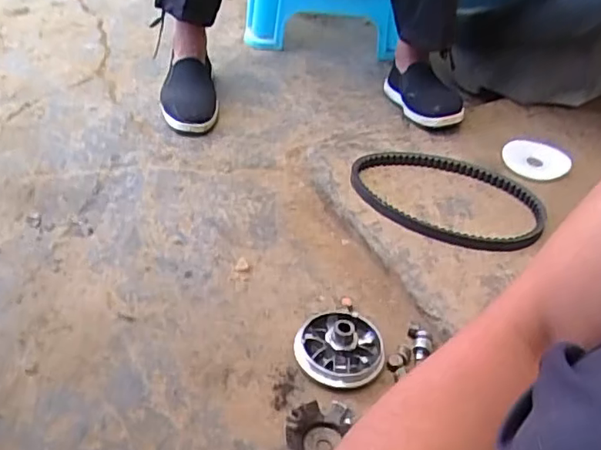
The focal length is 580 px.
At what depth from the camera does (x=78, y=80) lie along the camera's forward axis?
47.23 inches

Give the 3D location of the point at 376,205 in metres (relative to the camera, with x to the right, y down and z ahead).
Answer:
(0.113, -0.029, 0.864)

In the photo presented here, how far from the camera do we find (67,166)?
3.139 feet

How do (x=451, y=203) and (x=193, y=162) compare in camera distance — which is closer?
(x=451, y=203)

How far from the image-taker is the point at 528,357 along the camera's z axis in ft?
1.002

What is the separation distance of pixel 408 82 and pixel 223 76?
38.7cm

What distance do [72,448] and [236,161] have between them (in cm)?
54.5

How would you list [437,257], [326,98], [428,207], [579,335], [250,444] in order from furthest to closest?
[326,98] > [428,207] > [437,257] > [250,444] > [579,335]

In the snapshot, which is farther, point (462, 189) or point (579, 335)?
point (462, 189)

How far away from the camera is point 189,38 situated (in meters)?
1.084

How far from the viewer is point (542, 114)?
1.099m

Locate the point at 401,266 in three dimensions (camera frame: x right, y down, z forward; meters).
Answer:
(0.135, 0.055, 0.780)

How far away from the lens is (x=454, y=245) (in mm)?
798

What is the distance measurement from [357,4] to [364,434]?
1204 mm

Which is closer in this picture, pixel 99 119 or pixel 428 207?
pixel 428 207

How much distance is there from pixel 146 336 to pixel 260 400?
0.161 meters

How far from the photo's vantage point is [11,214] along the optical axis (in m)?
0.852

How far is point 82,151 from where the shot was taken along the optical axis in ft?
3.273

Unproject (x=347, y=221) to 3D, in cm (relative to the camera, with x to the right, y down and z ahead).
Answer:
(6.9, -0.5, 86.0)

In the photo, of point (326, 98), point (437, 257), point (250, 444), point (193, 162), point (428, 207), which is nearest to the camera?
point (250, 444)

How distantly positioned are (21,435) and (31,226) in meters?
0.348

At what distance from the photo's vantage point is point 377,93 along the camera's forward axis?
1.211 m

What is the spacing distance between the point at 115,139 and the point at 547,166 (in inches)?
28.93
